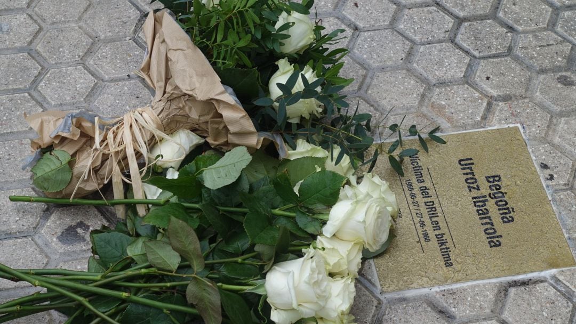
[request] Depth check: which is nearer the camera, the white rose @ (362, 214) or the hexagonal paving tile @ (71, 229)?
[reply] The white rose, I think.
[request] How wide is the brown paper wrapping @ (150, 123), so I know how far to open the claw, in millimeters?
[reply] roughly 218 mm
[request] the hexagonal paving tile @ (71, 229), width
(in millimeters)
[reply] roughly 76 mm
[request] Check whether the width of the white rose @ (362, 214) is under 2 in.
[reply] No
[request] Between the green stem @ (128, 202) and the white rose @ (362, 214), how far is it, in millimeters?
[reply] approx 260 mm
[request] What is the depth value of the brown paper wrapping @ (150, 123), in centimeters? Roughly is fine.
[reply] That's 95 cm.
